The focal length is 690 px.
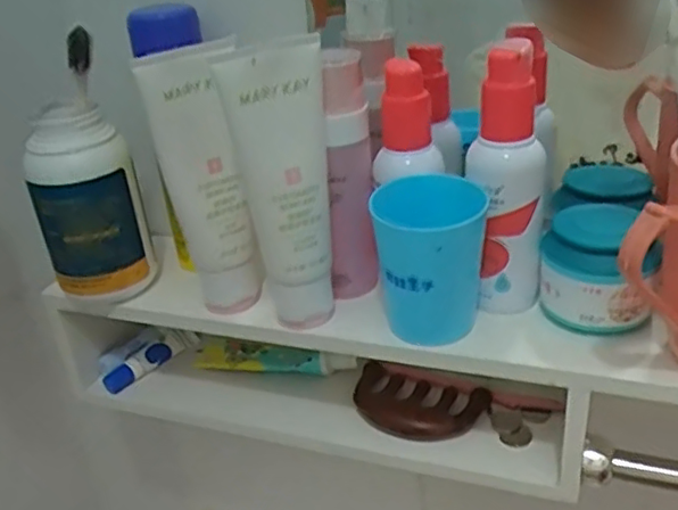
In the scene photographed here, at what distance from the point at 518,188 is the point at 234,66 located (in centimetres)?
16.6

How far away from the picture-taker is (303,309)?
16.23 inches

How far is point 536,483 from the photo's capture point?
41.3 cm

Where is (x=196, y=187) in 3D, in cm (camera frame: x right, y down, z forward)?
(-8.4, -4.0, 40.8)

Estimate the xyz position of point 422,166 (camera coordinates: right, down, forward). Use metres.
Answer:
(0.050, -0.052, 0.411)

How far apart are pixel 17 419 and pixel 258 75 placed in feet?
1.667

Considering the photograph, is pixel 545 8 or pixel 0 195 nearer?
pixel 0 195

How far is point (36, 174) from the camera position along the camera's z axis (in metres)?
0.464

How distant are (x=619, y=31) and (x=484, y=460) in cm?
95.3

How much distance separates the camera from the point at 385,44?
17.38 inches

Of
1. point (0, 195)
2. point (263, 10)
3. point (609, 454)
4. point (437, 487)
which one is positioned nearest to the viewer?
point (609, 454)

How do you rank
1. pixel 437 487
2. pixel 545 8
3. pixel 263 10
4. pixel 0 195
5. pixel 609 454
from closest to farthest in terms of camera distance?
pixel 609 454
pixel 0 195
pixel 437 487
pixel 263 10
pixel 545 8

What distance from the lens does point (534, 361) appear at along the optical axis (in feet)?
1.220

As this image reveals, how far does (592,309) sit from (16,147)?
416mm

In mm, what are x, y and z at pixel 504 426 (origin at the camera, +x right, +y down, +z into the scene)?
(107, 111, 449)

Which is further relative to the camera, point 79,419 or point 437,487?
point 79,419

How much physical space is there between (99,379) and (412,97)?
1.071 ft

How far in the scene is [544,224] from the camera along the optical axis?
400 millimetres

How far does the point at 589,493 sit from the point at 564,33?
2.709 feet

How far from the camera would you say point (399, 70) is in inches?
15.29

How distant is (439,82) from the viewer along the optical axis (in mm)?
435

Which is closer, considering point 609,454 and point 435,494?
point 609,454

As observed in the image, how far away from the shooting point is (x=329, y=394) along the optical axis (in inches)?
20.01
